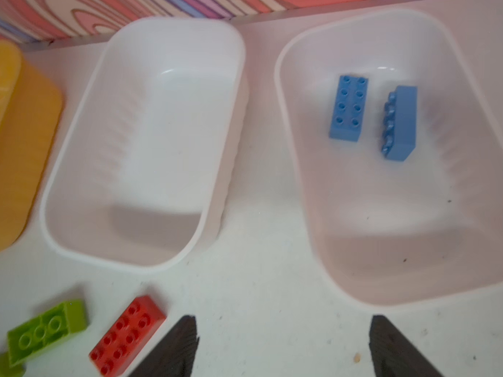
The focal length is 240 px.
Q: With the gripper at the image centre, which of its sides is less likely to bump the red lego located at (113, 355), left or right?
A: Right.
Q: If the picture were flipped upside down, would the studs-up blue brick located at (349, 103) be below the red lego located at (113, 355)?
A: Yes.
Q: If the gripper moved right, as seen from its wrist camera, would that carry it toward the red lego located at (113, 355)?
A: No.
